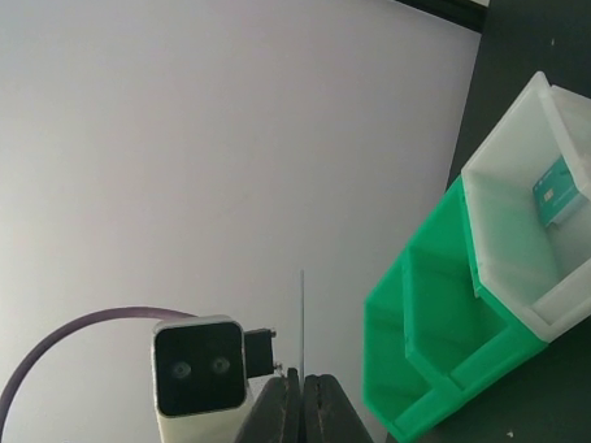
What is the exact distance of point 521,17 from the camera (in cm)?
65.7

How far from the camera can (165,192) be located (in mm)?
713

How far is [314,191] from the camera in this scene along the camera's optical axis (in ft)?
2.47

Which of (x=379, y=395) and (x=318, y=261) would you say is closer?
(x=379, y=395)

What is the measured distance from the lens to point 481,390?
45.4cm

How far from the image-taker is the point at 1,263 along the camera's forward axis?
0.66 meters

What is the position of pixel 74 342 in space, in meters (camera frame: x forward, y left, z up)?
(0.662, 0.292, -0.159)

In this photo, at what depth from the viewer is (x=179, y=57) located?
735 millimetres

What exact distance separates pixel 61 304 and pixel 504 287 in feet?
1.82

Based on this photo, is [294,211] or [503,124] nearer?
[503,124]

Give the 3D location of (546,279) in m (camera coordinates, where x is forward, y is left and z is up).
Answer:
(0.416, -0.205, -0.048)

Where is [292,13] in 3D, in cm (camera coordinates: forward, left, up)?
(77.4, 0.4, 31.6)

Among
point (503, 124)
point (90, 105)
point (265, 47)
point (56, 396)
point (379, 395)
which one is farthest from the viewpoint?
point (265, 47)

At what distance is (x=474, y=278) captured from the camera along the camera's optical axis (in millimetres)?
418

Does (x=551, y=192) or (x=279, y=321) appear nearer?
(x=551, y=192)

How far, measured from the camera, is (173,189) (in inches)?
28.17

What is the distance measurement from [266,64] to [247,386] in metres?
0.61

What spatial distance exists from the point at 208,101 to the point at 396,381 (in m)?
0.46

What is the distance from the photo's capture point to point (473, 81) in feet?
2.44

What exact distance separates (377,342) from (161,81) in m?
0.47

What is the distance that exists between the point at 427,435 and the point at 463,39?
606 mm

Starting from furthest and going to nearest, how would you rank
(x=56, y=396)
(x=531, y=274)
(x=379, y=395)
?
(x=56, y=396) → (x=379, y=395) → (x=531, y=274)

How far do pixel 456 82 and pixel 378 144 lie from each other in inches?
6.76
